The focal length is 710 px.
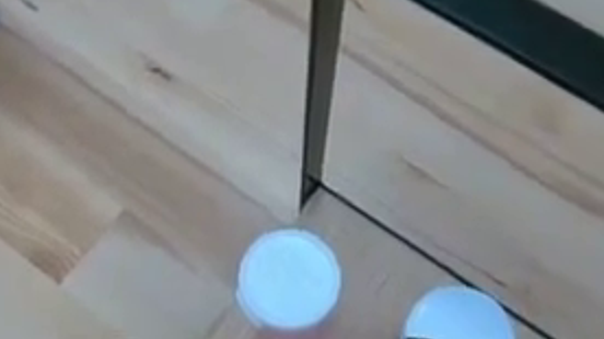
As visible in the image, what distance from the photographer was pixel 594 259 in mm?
294

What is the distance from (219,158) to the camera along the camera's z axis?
0.308m

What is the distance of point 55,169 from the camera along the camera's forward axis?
1.001 feet

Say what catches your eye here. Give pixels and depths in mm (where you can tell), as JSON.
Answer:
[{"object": "white-capped bottle", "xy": [456, 326]}, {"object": "pink bottle", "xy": [287, 281], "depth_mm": 180}]

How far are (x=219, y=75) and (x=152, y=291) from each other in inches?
4.00

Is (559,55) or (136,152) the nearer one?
(559,55)

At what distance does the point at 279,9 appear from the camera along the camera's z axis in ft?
1.099

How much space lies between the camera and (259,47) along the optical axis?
32.8 centimetres

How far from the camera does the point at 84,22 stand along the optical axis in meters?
0.332

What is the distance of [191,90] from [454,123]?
113mm

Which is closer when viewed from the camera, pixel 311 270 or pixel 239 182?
pixel 311 270

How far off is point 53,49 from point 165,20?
53mm

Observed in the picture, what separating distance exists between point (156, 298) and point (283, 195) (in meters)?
0.068

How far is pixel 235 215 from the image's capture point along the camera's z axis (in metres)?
0.298

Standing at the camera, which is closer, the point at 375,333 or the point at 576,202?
the point at 375,333

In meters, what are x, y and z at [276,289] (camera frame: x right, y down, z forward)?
(-0.007, 0.030, 0.179)

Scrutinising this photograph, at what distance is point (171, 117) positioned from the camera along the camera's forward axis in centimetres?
31.5

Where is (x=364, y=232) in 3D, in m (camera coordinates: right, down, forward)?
(0.020, 0.022, 0.247)
